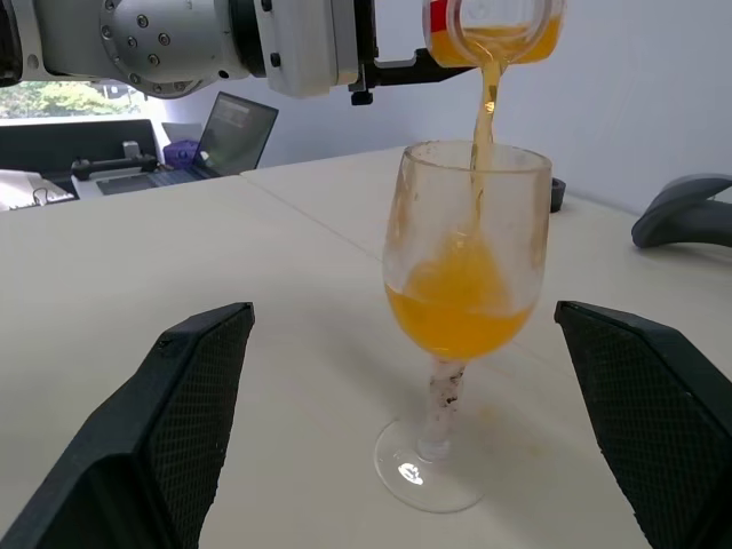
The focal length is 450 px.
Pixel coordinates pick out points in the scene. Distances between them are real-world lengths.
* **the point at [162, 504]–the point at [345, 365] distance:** 26.4 centimetres.
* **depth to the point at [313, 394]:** 29.6 centimetres.
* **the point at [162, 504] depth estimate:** 6.1 centimetres.
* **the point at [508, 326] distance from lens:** 19.8 centimetres.
